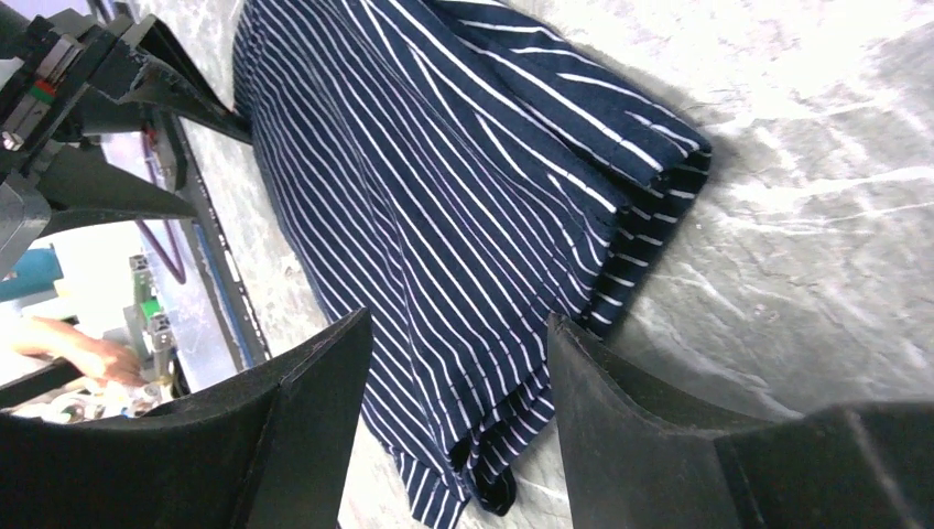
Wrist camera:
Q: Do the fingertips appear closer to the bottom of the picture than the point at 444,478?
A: No
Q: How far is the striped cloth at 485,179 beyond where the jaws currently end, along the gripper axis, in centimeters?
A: Around 3.7 cm
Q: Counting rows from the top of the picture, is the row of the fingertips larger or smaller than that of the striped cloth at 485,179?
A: Larger
